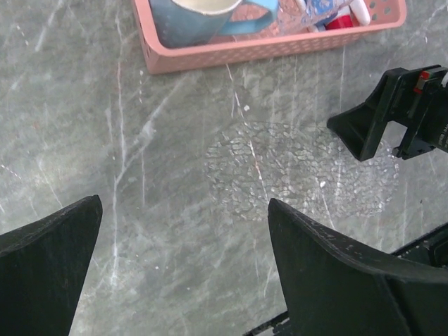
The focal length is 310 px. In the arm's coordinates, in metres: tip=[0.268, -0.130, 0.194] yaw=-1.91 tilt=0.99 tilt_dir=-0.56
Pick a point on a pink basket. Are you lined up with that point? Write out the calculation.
Pink basket: pixel (245, 48)
Going straight down, the gripper lands at: (134, 196)
Gap right in the picture: about 0.089 m
Gap up in the picture: about 0.139 m
Picture right, in the arm's axes = (cos(yaw), sin(yaw)) = (cos(-1.91), sin(-1.91)) = (-0.333, -0.943)
Picture up, in the arm's axes = (-sin(yaw), cos(yaw)) = (0.943, -0.333)
Move = gap right * picture right + gap up * picture up = 0.089 * (-0.333, -0.943) + 0.139 * (0.943, -0.333) = (0.101, -0.130) m
New position = tip + move = (0.268, -0.130) + (0.101, -0.130) = (0.369, -0.260) m
Length of the move = sqrt(0.101^2 + (-0.130)^2) = 0.165 m
Lined up (within 0.02 m)? 0.165 >= 0.02, so no
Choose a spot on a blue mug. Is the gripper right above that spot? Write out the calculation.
Blue mug: pixel (191, 19)
Going straight down, the gripper lands at: (134, 196)
Gap right in the picture: about 0.026 m
Gap up in the picture: about 0.140 m
Picture right, in the arm's axes = (cos(yaw), sin(yaw)) = (cos(-1.91), sin(-1.91)) = (-0.333, -0.943)
Picture up, in the arm's axes = (-sin(yaw), cos(yaw)) = (0.943, -0.333)
Move = gap right * picture right + gap up * picture up = 0.026 * (-0.333, -0.943) + 0.140 * (0.943, -0.333) = (0.123, -0.071) m
New position = tip + move = (0.268, -0.130) + (0.123, -0.071) = (0.391, -0.201) m
Length of the move = sqrt(0.123^2 + (-0.071)^2) = 0.142 m
Lined up (within 0.02 m)? 0.142 >= 0.02, so no
